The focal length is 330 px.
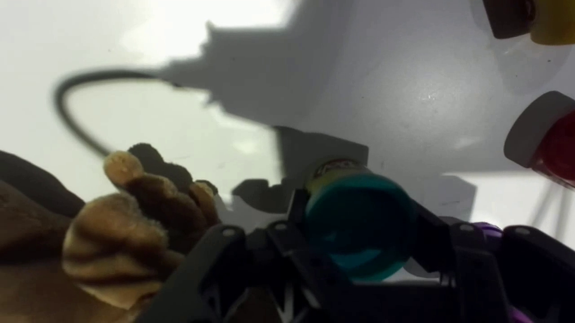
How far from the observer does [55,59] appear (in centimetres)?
16.0

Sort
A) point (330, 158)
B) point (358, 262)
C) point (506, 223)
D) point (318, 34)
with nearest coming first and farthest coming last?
point (358, 262)
point (318, 34)
point (330, 158)
point (506, 223)

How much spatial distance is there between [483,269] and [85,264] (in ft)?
0.463

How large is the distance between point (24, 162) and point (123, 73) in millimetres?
76

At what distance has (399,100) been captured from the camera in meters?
0.181

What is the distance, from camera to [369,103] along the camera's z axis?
18.0 cm

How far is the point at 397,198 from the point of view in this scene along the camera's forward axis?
0.457 ft

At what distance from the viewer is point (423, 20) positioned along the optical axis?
0.165m

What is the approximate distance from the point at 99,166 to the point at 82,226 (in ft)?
0.208

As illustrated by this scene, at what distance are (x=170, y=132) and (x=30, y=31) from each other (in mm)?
77

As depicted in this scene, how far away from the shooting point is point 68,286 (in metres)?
0.149

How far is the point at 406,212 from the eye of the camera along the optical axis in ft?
0.458

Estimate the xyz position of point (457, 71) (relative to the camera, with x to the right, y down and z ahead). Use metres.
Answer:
(0.091, -0.050, 0.177)

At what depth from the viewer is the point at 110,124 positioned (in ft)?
0.571

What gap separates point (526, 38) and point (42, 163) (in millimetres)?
267

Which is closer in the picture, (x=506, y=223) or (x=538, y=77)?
(x=538, y=77)

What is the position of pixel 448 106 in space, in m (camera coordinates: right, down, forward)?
(0.089, -0.032, 0.184)

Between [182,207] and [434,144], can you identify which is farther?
[434,144]

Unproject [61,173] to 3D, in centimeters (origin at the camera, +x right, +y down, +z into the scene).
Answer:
(-12.5, 0.6, 18.2)

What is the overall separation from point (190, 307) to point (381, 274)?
0.088 metres

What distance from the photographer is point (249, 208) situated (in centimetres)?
19.9

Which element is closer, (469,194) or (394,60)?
(394,60)

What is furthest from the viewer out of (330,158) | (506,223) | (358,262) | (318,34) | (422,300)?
(506,223)
